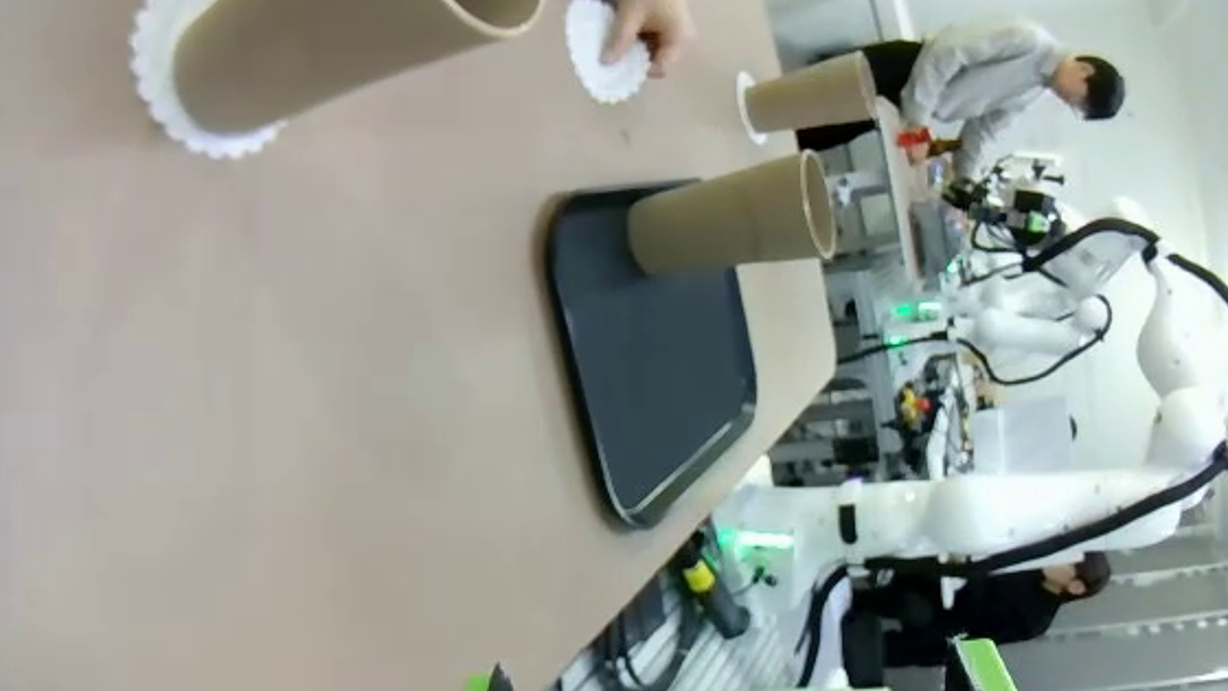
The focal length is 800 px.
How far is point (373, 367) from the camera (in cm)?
39.1
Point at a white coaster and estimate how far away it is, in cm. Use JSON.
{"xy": [612, 82], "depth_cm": 65.6}
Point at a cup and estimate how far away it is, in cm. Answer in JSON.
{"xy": [768, 211], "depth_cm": 59.1}
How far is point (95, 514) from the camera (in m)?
0.24
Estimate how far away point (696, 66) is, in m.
0.84
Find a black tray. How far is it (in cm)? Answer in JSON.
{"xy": [656, 349], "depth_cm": 67.7}
